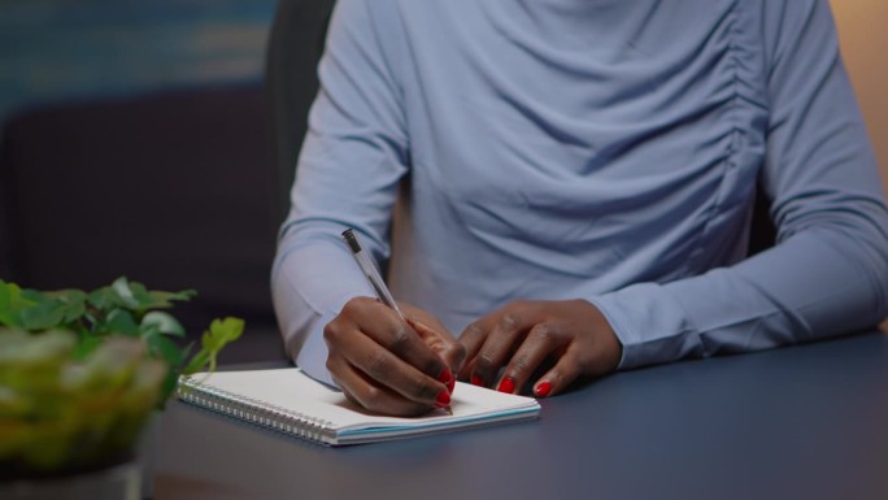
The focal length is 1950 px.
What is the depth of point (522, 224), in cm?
167.4
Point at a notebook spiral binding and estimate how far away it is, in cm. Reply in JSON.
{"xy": [253, 411], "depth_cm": 120.3}
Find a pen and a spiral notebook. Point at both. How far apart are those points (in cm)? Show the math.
Pen: pixel (374, 277), depth ≈ 125.8 cm
Spiral notebook: pixel (335, 409), depth ≈ 120.4 cm
Gap across the image ≈ 8.4 cm
Depth gap = 125.8 - 120.4 = 5.4 cm
Total distance = √(gap across the image² + depth gap²) = √(8.4² + 5.4²) = 10.0 cm
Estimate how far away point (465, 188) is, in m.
1.672
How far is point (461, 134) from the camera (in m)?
1.684
